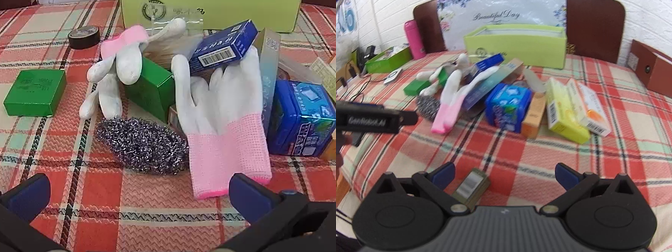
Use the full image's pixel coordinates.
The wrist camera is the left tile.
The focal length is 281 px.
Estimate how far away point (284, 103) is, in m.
0.222
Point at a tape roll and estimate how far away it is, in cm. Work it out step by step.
Position in the image: (84, 37)
Edges: (68, 40), (100, 34)
Size in the image = √((100 − 68)² + (40 − 34)²) = 33 px
Actual size ≈ 4.6 cm
Distance = focal length × actual size / size in the image = 281 × 4.6 / 33 = 39.2 cm
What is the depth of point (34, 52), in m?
0.391
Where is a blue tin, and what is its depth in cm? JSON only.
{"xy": [303, 118], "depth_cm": 20.8}
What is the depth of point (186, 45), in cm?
29.3
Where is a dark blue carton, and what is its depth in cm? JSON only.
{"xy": [222, 46], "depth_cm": 25.3}
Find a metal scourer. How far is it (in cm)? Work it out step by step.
Position in the image: (143, 140)
Edges: (97, 139), (188, 152)
Size in the image = √((188 − 97)² + (152 − 139)²) = 92 px
Actual size ≈ 7.7 cm
Distance = focal length × actual size / size in the image = 281 × 7.7 / 92 = 23.5 cm
